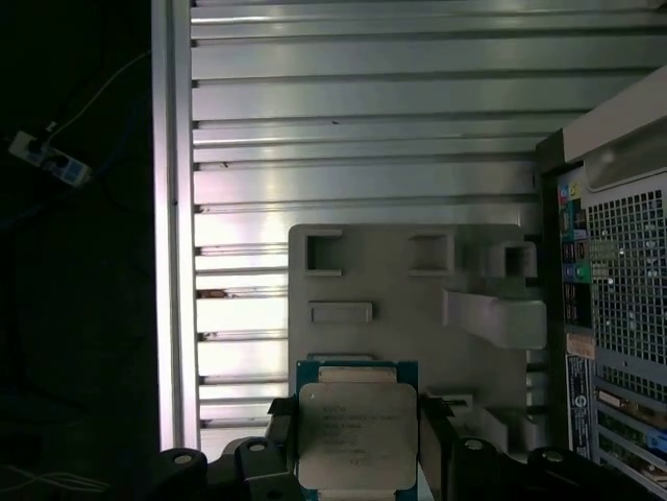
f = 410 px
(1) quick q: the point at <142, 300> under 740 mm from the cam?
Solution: no
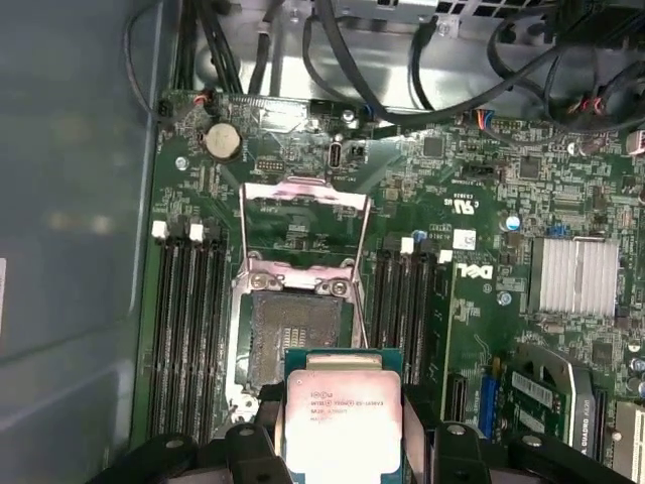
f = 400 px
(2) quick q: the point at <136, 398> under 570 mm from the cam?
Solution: yes
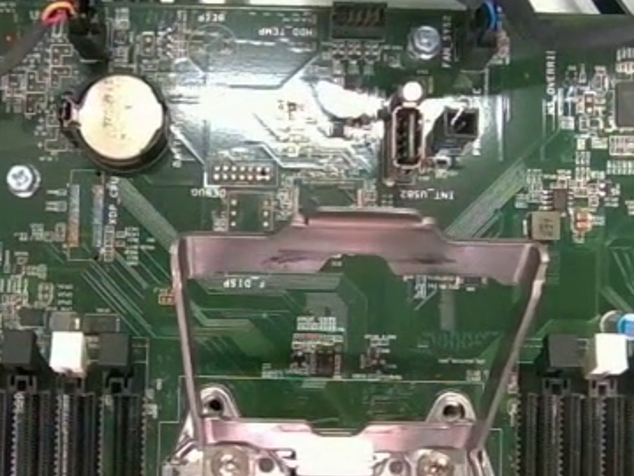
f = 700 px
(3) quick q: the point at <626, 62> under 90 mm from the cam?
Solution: no
